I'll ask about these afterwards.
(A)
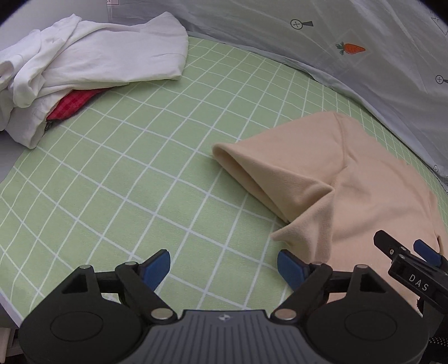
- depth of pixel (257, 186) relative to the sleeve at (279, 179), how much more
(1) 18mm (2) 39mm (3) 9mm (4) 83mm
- 2
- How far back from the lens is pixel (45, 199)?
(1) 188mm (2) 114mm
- 1
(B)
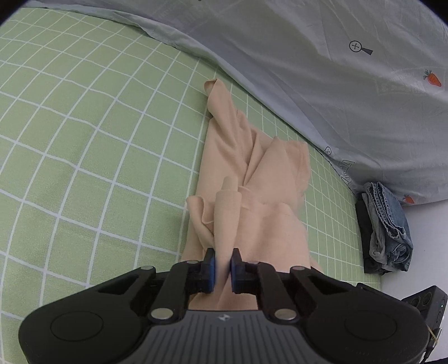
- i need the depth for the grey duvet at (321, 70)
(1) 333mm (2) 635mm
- 1
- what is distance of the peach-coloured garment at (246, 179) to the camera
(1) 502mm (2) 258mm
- 2
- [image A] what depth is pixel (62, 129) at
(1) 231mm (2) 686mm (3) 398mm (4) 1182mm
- 1
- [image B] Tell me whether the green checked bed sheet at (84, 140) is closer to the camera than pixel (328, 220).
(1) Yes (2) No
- 1
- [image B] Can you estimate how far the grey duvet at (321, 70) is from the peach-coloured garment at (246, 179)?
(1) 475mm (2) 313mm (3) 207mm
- 2
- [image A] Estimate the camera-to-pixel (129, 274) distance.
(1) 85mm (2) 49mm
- 1
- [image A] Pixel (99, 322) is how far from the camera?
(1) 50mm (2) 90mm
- 1
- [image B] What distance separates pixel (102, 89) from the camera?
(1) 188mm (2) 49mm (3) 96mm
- 1
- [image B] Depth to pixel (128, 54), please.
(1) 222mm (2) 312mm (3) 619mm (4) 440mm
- 1
